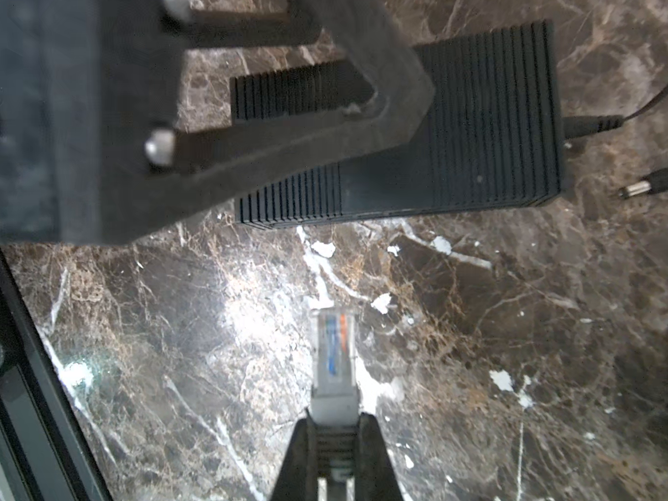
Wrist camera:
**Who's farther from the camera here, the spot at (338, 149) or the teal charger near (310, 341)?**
No teal charger in view.

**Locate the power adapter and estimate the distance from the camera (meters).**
(489, 122), 0.13 metres

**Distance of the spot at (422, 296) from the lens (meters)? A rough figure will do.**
Approx. 0.16 metres.

